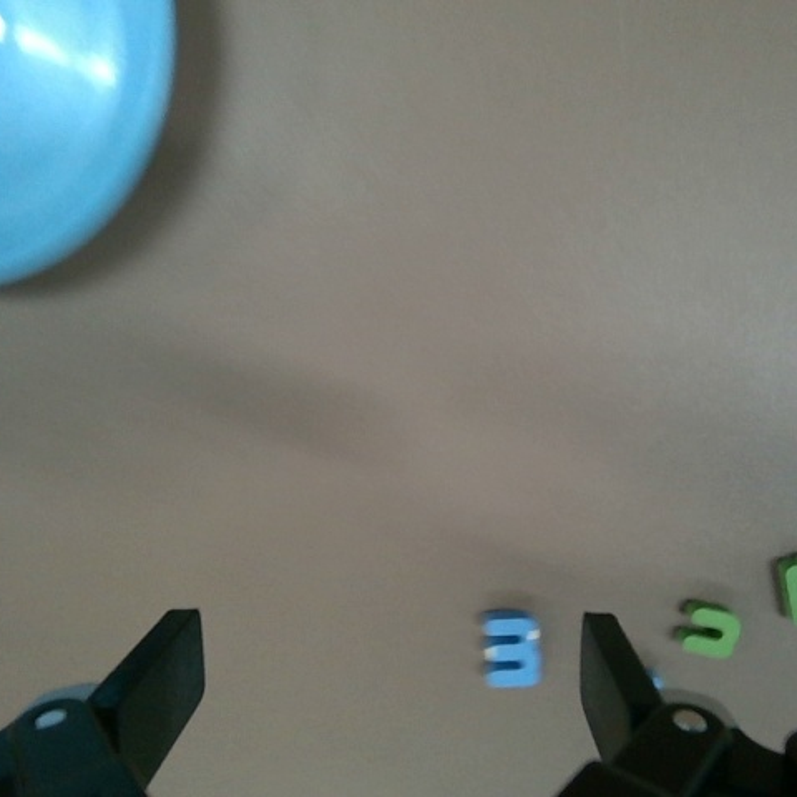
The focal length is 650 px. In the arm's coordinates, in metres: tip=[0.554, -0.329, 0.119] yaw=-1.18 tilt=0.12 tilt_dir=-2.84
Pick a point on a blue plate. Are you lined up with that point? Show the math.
Blue plate: at (10, 132)
Going straight down, the gripper lands at: (411, 487)
Gap right in the image ≈ -0.152 m
Gap up in the image ≈ 0.150 m
Image right, in the arm's axes = (cos(yaw), sin(yaw)) = (cos(-1.18), sin(-1.18)) = (0.381, -0.925)
Image up, in the arm's axes = (-sin(yaw), cos(yaw)) = (0.925, 0.381)
Move = gap right × image right + gap up × image up = -0.152 × (0.381, -0.925) + 0.150 × (0.925, 0.381) = (0.081, 0.198) m
New position = tip + move = (0.554, -0.329) + (0.081, 0.198) = (0.635, -0.131) m
Length of the move = √(0.081² + 0.198²) = 0.214 m
Lined up (within 0.02 m)? 0.214 ≥ 0.02, so no
